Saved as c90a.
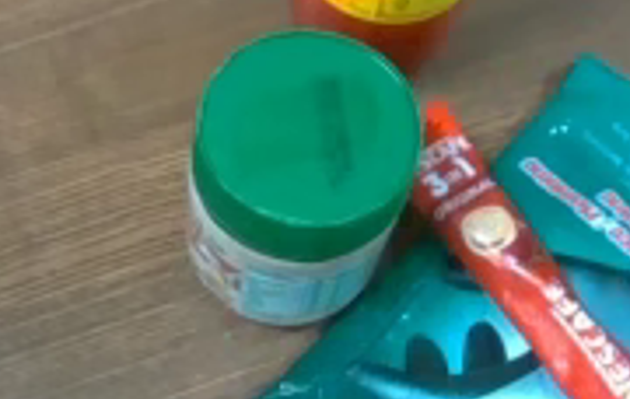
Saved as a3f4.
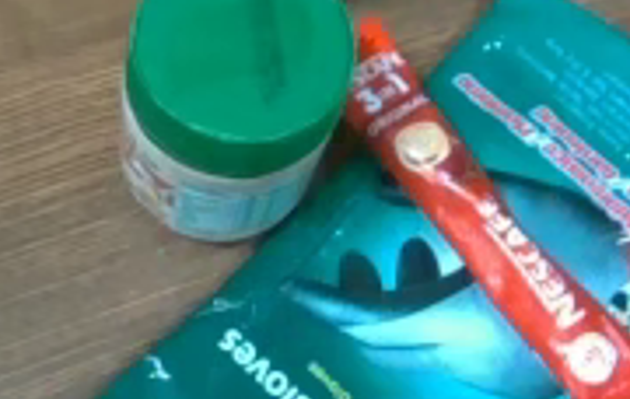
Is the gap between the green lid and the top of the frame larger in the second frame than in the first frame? No.
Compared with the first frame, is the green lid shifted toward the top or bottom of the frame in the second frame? Top.
